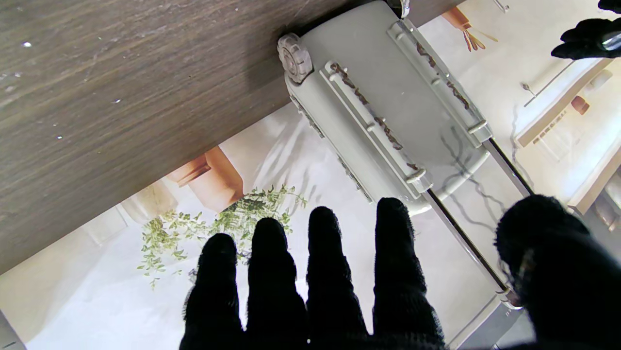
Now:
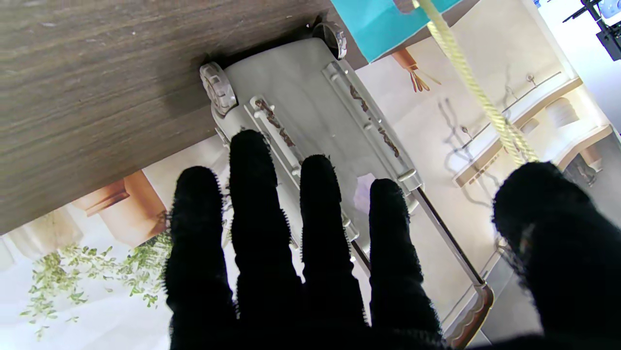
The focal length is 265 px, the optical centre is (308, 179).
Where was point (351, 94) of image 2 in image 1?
[418, 51]
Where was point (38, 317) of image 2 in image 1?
[150, 270]
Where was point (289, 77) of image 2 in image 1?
[359, 40]
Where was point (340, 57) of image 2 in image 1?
[403, 17]
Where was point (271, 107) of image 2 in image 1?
[345, 69]
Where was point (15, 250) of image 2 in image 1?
[127, 216]
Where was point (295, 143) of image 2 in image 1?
[369, 101]
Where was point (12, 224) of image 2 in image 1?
[122, 196]
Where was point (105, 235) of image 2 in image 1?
[195, 202]
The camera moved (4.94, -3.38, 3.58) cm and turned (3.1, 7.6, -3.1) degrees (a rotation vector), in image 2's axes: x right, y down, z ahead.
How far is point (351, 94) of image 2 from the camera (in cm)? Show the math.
Same point in image 1: (418, 51)
Lens distortion: small
Without the rotation = (418, 51) rotated by (-3.1, -7.6, 3.1) degrees = (383, 78)
Shift in x = 383 - 351 = 32 px
Pixels from centre = 383 - 308 = 75 px
Depth = (focal length * move right - pixels from centre * move ahead) / shift = (265 * 4.94 - 75 * 3.58) / 32 = (1309.1 - 268.5) / 32 = 1040.6 / 32 = 32.5 cm
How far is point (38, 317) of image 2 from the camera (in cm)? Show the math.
Same point in image 1: (150, 270)
Lens distortion: too large to triangulate
Depth ≈ 37.9 cm
